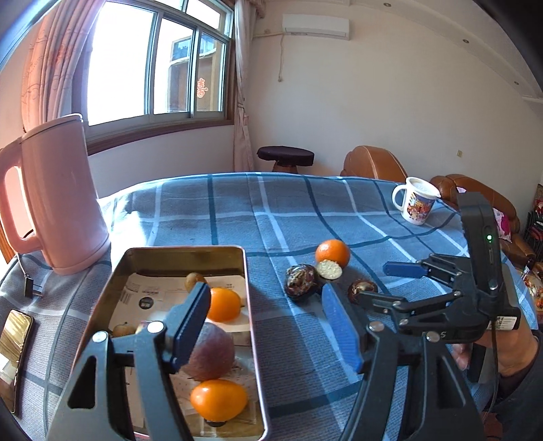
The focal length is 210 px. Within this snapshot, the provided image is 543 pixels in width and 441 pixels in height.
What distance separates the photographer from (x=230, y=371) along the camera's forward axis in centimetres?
14.9

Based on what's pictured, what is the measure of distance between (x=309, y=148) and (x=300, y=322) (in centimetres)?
248.7

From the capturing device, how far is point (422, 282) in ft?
0.819

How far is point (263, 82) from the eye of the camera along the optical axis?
81.14 inches

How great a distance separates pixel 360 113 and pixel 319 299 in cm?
250.6

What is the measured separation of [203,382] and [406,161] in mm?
2830

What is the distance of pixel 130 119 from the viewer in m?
0.937

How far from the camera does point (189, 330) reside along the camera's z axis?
3.29 inches

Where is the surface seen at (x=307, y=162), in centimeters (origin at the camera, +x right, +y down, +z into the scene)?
(42.9, -70.9, 200.7)

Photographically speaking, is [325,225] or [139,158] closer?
[325,225]

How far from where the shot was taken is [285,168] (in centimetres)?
207.5

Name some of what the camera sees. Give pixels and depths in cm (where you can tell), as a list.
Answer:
- purple fruit [211,352]: 13.0 cm
- tin [249,305]

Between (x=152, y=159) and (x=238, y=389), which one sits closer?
(x=238, y=389)

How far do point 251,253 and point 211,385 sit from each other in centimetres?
20.3

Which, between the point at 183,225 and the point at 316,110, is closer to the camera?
the point at 183,225

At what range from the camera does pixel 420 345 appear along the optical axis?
63mm

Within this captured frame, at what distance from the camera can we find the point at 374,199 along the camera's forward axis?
467mm

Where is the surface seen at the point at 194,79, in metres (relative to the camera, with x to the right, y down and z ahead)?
(-0.612, -1.314, 1.358)
